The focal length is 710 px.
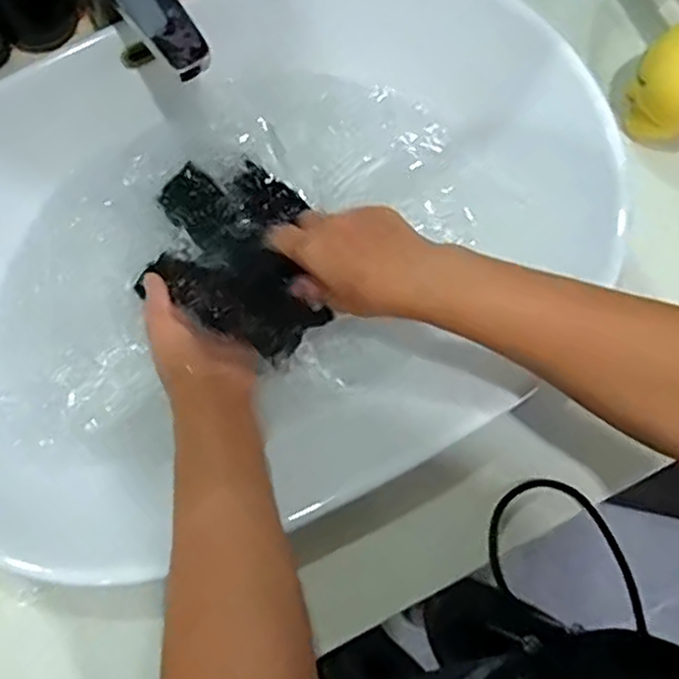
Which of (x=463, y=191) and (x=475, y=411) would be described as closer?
(x=475, y=411)

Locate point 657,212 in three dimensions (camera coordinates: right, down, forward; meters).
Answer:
(0.272, -0.112, 0.643)

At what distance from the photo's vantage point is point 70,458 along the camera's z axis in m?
0.536

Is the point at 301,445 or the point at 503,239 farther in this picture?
the point at 503,239

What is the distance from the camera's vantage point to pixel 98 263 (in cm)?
59.2

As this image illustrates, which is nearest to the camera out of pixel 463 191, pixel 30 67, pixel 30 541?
pixel 30 541

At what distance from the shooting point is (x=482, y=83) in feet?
1.917

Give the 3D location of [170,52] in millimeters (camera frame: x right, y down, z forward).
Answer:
(-113, -192, 452)

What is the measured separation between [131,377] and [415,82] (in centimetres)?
34.6

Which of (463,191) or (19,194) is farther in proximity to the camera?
(463,191)

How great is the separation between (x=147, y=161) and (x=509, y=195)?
0.311m

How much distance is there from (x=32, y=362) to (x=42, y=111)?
20.8 centimetres

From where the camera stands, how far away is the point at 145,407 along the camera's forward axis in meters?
0.578

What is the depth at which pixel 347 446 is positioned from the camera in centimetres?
54.4

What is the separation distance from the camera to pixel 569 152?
0.574m

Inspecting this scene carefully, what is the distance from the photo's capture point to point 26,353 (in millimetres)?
547

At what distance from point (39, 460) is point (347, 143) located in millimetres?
367

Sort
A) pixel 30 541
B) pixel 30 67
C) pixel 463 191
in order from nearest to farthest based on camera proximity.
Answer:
1. pixel 30 541
2. pixel 30 67
3. pixel 463 191

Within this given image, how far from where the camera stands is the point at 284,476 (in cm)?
53.6

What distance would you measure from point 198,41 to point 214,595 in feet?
1.117

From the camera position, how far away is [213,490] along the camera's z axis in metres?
0.420

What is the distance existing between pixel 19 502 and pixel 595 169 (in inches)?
19.61

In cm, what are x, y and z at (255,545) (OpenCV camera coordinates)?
(-4.7, 11.2, 40.3)
